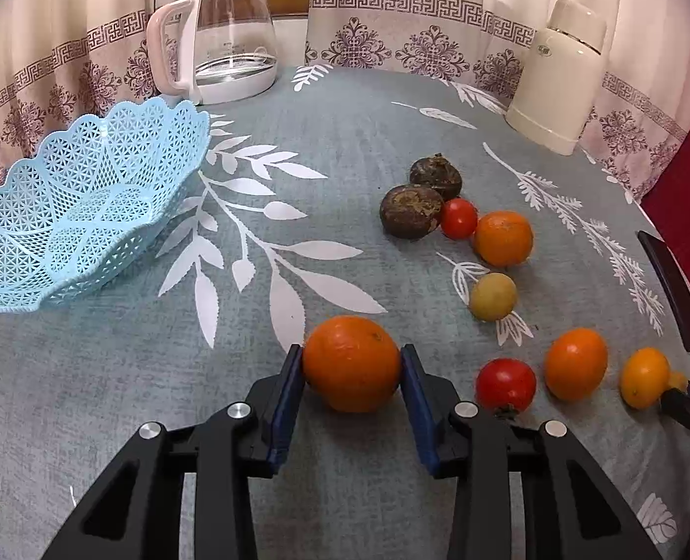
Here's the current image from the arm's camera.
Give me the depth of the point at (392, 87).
roughly 38.5 cm
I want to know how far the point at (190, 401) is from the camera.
roughly 11.5 cm
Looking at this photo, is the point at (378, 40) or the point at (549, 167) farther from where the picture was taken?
the point at (378, 40)
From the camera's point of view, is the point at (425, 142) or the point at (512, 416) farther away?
the point at (425, 142)
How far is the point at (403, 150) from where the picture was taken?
roughly 26.3 cm
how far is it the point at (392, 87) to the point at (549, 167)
roughly 25.1 cm
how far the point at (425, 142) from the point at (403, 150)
roughly 3.5 cm
